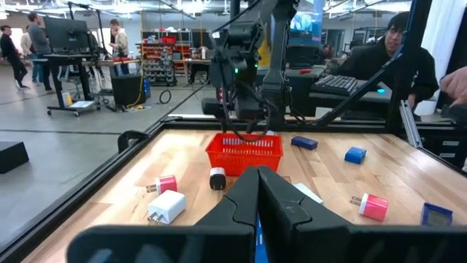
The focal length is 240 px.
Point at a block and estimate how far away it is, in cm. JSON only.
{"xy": [13, 153], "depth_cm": 217.1}
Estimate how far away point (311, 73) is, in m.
1.044
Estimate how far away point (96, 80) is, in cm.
439.1
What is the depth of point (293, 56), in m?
1.204
